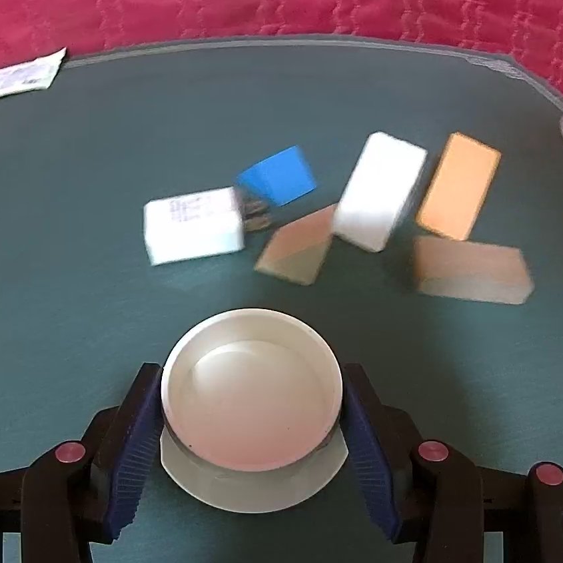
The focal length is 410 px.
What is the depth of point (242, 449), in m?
0.10
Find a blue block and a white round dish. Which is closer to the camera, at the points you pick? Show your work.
Blue block: pixel (280, 177), depth ≈ 22.4 cm
White round dish: pixel (250, 387), depth ≈ 11.3 cm
Depths: 11.3 < 22.4
Closer to the camera: white round dish
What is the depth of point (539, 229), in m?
0.21
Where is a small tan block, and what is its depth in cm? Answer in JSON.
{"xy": [461, 270], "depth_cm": 17.2}
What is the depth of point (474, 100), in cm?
34.8
